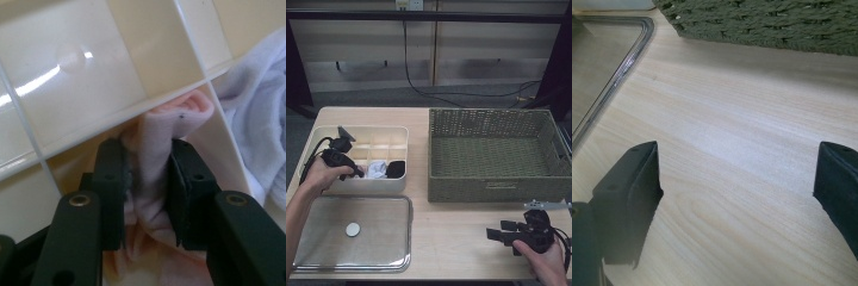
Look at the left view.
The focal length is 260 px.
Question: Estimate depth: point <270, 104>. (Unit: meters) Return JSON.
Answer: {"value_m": 0.090}

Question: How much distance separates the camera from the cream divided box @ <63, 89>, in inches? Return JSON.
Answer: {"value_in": 4.4}

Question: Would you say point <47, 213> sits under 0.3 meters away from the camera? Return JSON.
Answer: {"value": true}

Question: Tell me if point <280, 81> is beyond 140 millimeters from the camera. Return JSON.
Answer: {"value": false}

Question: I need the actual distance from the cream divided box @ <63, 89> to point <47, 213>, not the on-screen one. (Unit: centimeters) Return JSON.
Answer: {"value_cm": 5.6}

